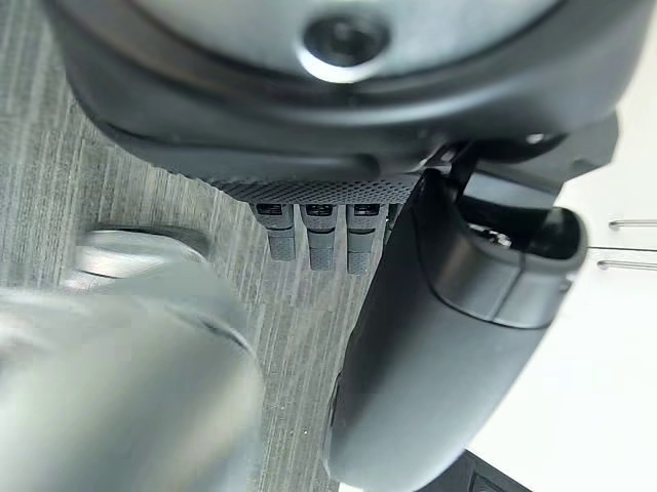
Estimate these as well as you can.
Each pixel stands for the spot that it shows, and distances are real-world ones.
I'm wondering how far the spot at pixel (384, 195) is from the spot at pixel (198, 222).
58.1 cm
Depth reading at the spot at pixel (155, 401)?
17.9 cm
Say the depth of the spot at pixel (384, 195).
9.4 cm
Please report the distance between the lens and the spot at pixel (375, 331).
6.7 cm
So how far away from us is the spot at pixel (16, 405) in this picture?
11.9 cm
